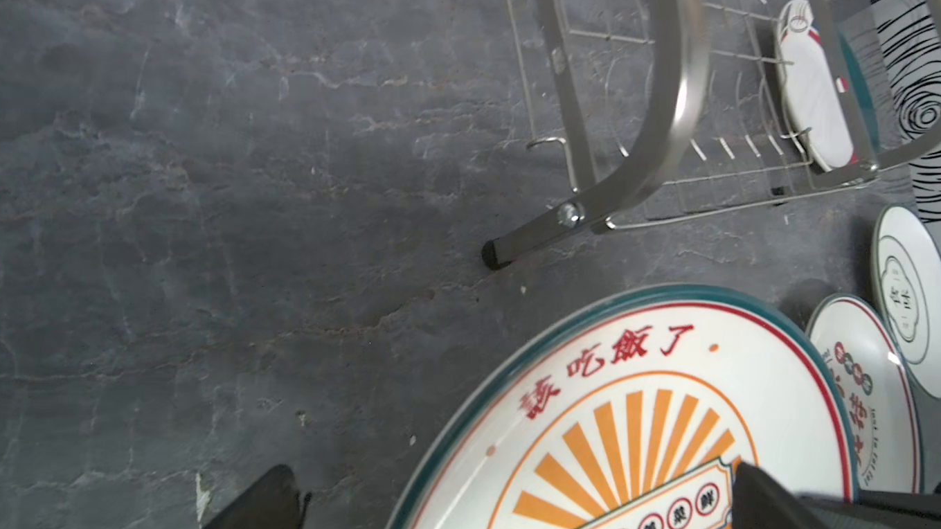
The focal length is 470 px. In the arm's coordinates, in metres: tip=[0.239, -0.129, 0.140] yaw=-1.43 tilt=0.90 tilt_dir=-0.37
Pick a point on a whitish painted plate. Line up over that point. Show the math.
Whitish painted plate: pixel (561, 515)
Where the gripper would land: (450, 464)
Offset right in the picture ≈ 0.047 m
Offset up in the picture ≈ -0.021 m
Picture right, in the arm's axes = (cos(yaw), sin(yaw)) = (cos(-1.43), sin(-1.43)) = (0.140, -0.990)
Picture up, in the arm's axes = (-sin(yaw), cos(yaw)) = (0.990, 0.140)
Move = offset right × picture right + offset up × picture up = 0.047 × (0.140, -0.990) + (-0.021) × (0.990, 0.140) = (-0.014, -0.049) m
Goal = tip + move = (0.239, -0.129) + (-0.014, -0.049) = (0.225, -0.178) m
Distance to move = √((-0.014)² + (-0.049)²) = 0.051 m
Lined up already (within 0.02 m)? 0.051 ≥ 0.02, so no
